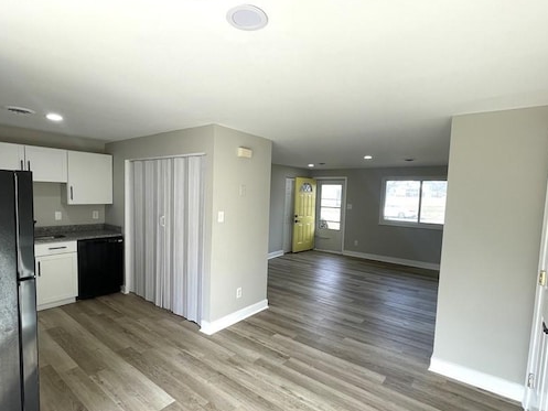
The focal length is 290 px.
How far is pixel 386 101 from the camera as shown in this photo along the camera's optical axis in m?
2.27

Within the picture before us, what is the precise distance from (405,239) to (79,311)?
641 cm

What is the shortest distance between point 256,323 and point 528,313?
2.56 metres

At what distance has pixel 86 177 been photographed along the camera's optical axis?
4.15 m

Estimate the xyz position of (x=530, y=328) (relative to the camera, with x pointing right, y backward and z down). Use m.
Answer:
(1.96, -2.21, 0.95)

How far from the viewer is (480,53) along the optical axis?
1.50m

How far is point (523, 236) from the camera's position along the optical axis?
2254 mm

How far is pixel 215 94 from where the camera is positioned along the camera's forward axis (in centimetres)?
221

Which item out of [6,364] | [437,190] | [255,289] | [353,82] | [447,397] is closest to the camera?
[6,364]

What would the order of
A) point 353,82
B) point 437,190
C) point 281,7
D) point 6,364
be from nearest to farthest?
point 281,7
point 6,364
point 353,82
point 437,190

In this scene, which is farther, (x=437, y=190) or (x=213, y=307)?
(x=437, y=190)

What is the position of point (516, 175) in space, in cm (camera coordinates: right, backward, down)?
(187, -227, -22)

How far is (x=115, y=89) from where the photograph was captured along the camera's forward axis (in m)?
2.18

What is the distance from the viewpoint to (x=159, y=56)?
1.65 meters

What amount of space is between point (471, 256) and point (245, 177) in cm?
238

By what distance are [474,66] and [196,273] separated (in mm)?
3081

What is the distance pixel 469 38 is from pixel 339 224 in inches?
264

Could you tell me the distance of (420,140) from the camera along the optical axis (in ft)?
12.1

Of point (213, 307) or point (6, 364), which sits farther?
point (213, 307)

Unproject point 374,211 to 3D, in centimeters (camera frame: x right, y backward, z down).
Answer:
(249, -729, 15)

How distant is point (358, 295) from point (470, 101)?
10.6 feet

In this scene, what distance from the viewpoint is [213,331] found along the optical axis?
319 centimetres

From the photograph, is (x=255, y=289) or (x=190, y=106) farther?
(x=255, y=289)
